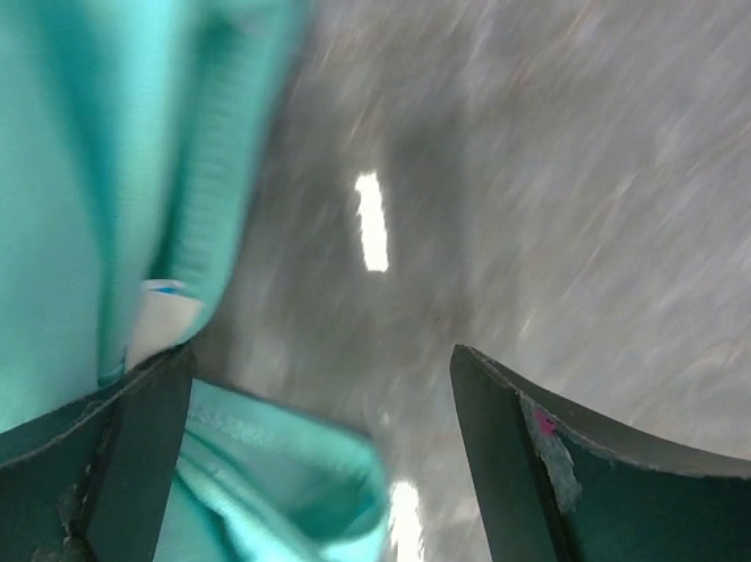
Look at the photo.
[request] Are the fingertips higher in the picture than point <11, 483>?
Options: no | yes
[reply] yes
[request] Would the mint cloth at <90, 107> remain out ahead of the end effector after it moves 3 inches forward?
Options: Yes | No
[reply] No
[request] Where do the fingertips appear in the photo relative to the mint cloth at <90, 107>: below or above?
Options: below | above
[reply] below
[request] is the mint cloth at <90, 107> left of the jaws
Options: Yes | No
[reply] Yes
